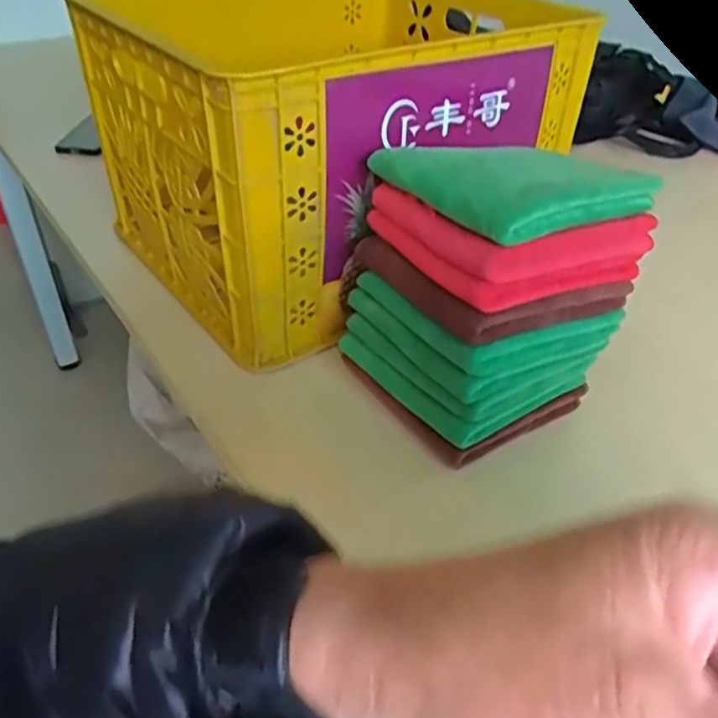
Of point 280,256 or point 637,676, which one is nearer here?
point 637,676

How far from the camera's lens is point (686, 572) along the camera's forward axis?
0.134 meters

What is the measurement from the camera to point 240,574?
0.636ft

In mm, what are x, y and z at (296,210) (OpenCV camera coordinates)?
(-57, -136, 588)

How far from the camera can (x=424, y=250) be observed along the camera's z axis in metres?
0.526

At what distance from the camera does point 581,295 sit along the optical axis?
0.509 m

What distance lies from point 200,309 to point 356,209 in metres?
0.263

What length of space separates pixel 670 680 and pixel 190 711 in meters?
0.129

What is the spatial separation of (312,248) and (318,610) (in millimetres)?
484

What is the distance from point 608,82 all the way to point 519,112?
0.877 meters

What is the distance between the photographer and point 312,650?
0.166 meters

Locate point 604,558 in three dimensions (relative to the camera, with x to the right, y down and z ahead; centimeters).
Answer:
(5.3, 4.3, 14.0)

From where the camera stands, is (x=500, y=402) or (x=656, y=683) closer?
(x=656, y=683)

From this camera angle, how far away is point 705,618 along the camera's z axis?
133 mm

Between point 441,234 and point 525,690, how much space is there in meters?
0.410

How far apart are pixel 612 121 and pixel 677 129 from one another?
0.140 metres

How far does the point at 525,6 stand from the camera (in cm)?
82.3

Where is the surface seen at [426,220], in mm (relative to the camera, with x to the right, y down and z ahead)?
(54, -112, 518)

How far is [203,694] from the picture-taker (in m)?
0.188

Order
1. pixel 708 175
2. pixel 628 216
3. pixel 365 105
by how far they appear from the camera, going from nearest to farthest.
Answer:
pixel 628 216
pixel 365 105
pixel 708 175

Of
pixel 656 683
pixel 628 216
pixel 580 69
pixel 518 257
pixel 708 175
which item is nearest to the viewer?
pixel 656 683

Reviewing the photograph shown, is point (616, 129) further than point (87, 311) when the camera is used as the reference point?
No

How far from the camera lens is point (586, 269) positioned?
19.29 inches
